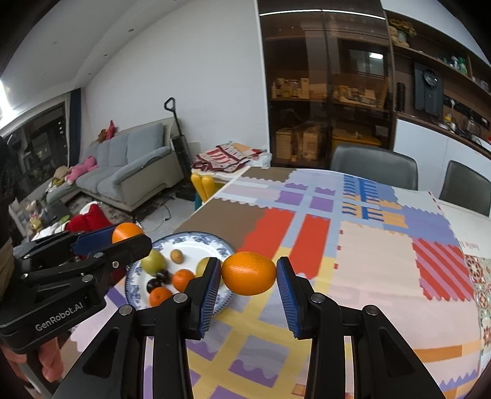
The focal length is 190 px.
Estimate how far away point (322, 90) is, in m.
0.983
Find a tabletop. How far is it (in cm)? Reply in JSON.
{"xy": [368, 261], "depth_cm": 29.8}
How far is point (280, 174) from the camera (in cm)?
63.6
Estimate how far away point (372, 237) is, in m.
0.346
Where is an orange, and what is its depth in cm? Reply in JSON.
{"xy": [249, 273], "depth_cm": 11.5}
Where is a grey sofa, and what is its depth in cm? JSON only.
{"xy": [129, 169], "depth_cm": 145.1}
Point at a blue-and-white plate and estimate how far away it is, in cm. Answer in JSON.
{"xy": [221, 245], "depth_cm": 35.8}
